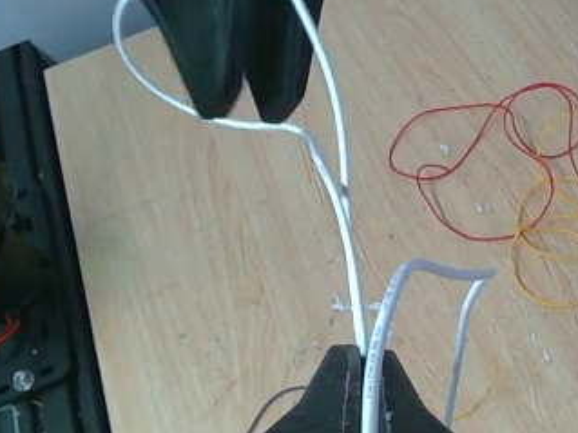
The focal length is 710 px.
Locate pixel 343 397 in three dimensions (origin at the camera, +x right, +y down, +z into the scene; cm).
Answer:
(0.8, 2.8, 10.9)

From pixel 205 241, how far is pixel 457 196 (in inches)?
8.05

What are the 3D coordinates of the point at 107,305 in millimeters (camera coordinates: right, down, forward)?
(-140, 71, 577)

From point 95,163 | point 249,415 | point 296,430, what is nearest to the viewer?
point 296,430

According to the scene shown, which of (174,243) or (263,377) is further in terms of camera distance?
(174,243)

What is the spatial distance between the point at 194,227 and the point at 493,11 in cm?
33.7

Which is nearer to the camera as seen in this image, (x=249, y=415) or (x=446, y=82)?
(x=249, y=415)

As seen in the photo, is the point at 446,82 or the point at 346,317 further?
the point at 446,82

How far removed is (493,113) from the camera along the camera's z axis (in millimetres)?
585

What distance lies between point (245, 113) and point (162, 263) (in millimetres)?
163

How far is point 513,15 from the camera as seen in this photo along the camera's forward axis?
25.46 inches

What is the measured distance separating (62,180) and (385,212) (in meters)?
0.302

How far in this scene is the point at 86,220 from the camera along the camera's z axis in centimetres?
63.7

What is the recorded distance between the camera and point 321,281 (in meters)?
0.536

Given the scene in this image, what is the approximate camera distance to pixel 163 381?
52.3 cm

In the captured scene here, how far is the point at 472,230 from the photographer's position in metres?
0.526

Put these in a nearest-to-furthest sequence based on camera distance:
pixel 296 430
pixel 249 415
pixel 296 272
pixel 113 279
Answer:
1. pixel 296 430
2. pixel 249 415
3. pixel 296 272
4. pixel 113 279

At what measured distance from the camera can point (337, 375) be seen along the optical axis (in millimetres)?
122

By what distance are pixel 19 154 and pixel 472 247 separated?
0.431 metres

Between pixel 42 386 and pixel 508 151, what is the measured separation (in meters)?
0.397

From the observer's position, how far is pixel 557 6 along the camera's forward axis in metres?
0.640

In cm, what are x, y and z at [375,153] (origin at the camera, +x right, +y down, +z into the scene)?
(7.3, -5.2, 59.4)

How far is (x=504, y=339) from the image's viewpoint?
0.469 m
